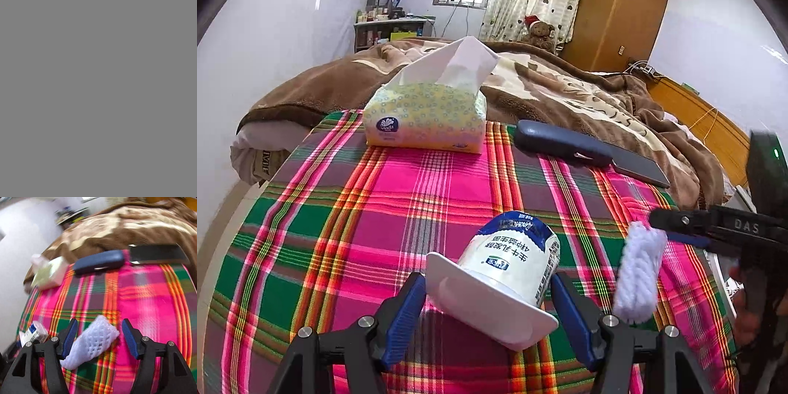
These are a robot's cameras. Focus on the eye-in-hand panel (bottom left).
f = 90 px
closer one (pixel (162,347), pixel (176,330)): Pixel (162,347).
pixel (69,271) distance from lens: 27.4 cm.
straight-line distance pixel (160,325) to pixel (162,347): 5.6 cm.
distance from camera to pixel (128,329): 9.2 cm.
